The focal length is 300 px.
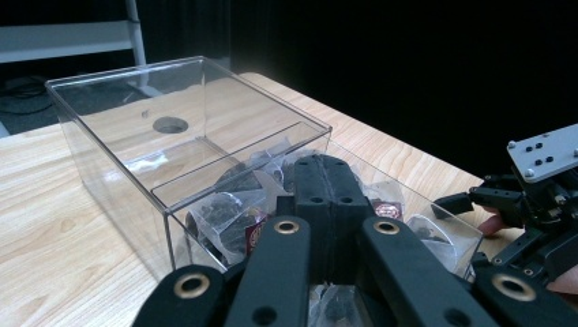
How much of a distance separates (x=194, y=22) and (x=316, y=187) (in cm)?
225.2

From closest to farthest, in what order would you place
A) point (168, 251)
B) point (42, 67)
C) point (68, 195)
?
point (168, 251) → point (68, 195) → point (42, 67)

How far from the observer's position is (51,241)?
0.826 ft

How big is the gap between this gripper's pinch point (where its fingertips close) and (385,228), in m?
0.043

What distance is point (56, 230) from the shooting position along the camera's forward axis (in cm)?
26.0

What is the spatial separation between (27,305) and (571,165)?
0.410 metres

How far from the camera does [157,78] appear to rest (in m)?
0.307

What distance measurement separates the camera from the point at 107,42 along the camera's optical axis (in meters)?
1.524

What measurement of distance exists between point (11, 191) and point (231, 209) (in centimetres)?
26.6

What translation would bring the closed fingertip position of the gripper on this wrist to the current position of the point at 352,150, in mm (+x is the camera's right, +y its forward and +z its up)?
(84, 326, 27)

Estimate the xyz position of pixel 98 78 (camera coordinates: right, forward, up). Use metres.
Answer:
(-0.171, 0.263, 0.077)

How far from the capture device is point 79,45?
1439mm

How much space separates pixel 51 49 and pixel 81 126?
62.07 inches

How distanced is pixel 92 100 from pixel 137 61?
1651 mm

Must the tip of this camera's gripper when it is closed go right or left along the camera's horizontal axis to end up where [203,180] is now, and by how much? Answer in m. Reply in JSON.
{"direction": "left", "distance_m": 0.063}

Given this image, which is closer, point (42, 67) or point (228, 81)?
point (228, 81)

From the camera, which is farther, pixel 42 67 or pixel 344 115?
pixel 42 67

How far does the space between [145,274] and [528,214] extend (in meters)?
0.344

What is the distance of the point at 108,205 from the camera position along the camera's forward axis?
0.838 ft

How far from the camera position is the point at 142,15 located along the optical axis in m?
1.769

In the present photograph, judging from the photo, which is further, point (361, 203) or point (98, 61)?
point (98, 61)

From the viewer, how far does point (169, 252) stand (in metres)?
0.176

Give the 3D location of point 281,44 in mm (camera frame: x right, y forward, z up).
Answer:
(-33, 1270, 515)

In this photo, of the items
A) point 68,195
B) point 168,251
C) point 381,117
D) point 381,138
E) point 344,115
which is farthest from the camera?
point 381,117

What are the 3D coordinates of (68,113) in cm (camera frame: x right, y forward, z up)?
(-16.8, 22.3, 3.8)

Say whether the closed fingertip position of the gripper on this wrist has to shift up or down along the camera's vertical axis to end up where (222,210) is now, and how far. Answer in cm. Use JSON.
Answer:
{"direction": "down", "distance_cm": 1.9}

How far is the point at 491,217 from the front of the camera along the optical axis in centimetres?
32.5
